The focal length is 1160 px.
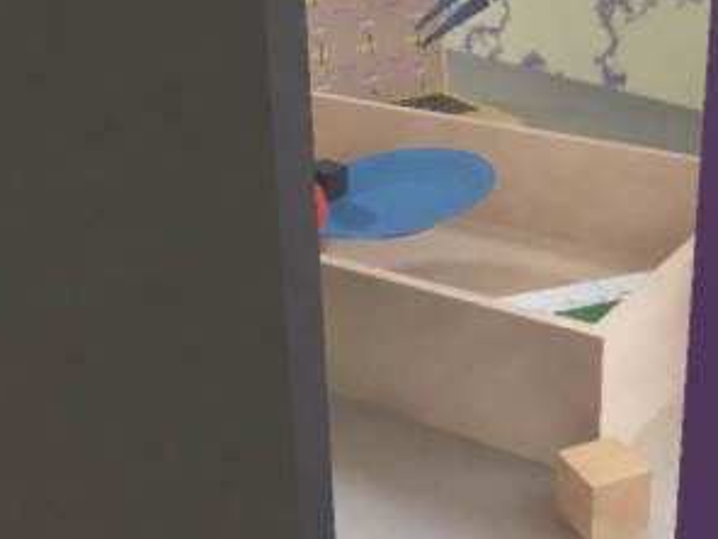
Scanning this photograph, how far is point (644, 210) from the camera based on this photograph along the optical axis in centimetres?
119.9

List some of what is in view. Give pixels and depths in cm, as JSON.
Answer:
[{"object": "cube", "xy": [602, 489], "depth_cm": 78.7}, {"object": "plate", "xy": [406, 193], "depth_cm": 123.0}]

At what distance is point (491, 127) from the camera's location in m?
1.274

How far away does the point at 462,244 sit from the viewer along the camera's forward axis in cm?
127.3

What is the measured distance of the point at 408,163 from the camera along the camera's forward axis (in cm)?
127.2

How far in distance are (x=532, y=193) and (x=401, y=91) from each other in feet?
1.764

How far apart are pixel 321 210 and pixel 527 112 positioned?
697 mm

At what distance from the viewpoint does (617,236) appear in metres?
1.229

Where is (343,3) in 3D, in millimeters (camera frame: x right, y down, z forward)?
(-23, -389, 1684)

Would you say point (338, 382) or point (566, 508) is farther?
point (338, 382)

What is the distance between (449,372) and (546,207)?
404mm

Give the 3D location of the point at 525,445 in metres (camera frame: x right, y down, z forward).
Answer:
(0.128, 0.134, 0.899)

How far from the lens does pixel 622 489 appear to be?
0.795m

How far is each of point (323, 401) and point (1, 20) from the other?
12.23 inches

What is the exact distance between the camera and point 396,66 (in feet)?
5.735

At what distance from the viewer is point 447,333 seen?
905mm
